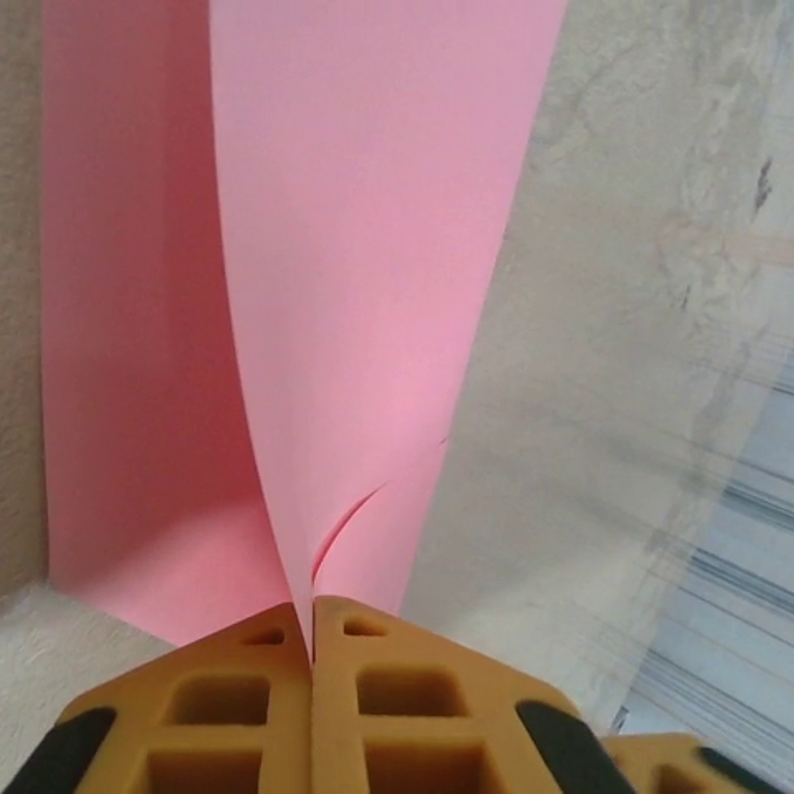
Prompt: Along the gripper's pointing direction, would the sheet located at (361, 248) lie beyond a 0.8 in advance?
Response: Yes.

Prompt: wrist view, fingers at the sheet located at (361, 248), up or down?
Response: up

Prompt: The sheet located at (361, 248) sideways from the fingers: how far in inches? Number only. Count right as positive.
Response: 0.3

